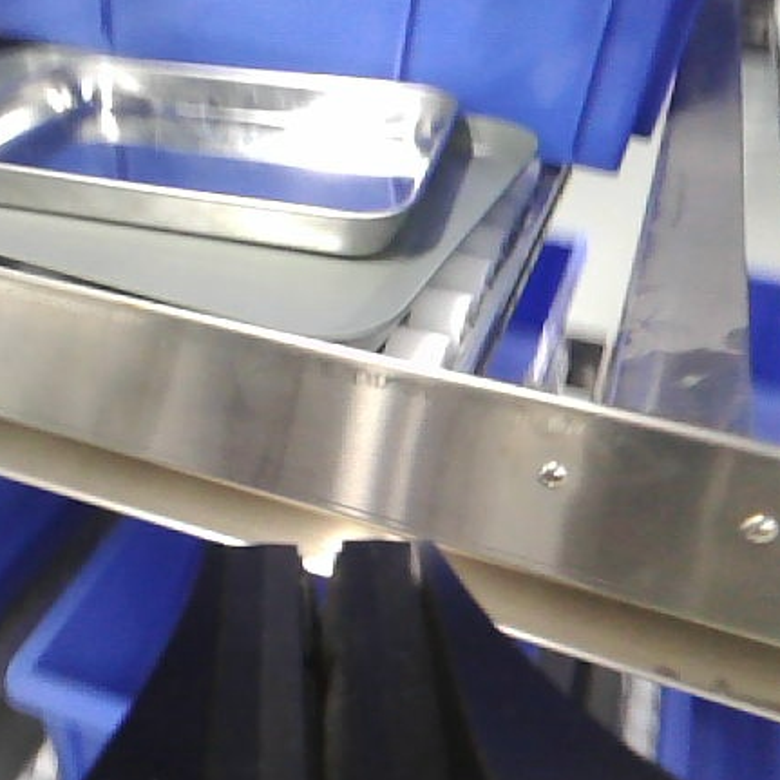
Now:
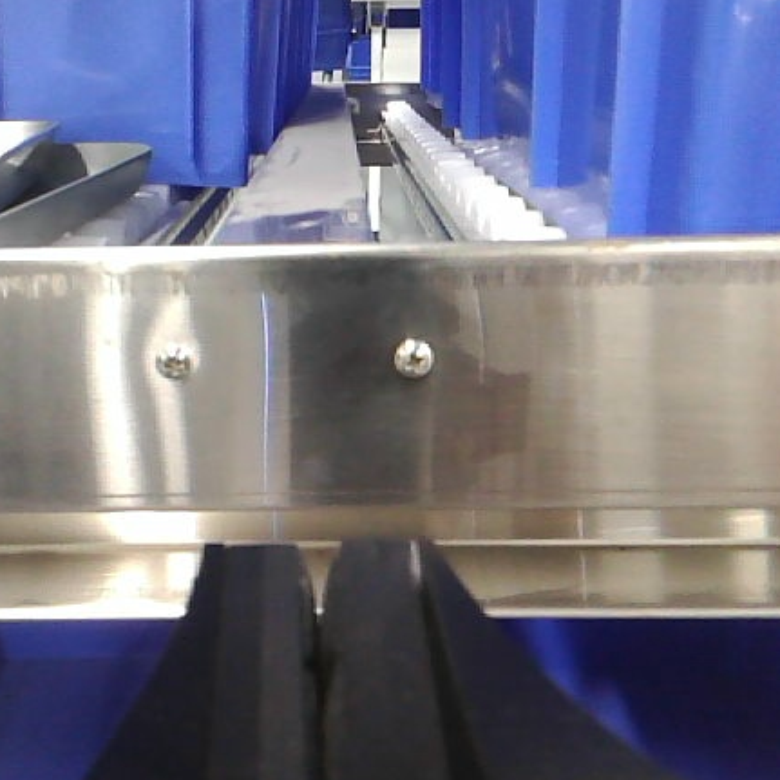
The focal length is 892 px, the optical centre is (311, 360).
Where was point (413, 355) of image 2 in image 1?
[759, 527]
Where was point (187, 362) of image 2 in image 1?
[561, 479]
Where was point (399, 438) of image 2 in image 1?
[726, 578]
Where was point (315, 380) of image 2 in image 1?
[666, 520]
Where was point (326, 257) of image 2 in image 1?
[703, 440]
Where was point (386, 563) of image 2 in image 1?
on the gripper
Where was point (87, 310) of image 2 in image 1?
[493, 425]
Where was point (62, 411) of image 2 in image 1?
[455, 483]
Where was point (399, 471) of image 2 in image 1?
[719, 599]
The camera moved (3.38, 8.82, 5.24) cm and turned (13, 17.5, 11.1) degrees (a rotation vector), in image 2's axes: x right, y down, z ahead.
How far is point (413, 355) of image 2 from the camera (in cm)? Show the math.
Match in image 1: (759, 527)
Lens distortion: small
Without the rotation = (759, 527) rotated by (-13, -17.5, -11.1) degrees = (512, 657)
Shift in y = 657 - 355 = 302 px
Pixels from centre = 657 - 360 = 297 px
Depth = (focal length × move down - pixels from centre × move ahead) / shift = (892 × 8.82 - 297 × 5.24) / 302 = (7867.44 - 1556.28) / 302 = 6311.16 / 302 = 20.9 cm
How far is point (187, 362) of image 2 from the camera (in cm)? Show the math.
Match in image 1: (561, 479)
Lens distortion: small
Without the rotation = (561, 479) rotated by (-13, -17.5, -11.1) degrees = (326, 660)
Shift in y = 660 - 362 = 298 px
Pixels from centre = 660 - 360 = 300 px
Depth = (focal length × move down - pixels from centre × move ahead) / shift = (892 × 8.82 - 300 × 5.24) / 298 = (7867.44 - 1572) / 298 = 6295.44 / 298 = 21.1 cm
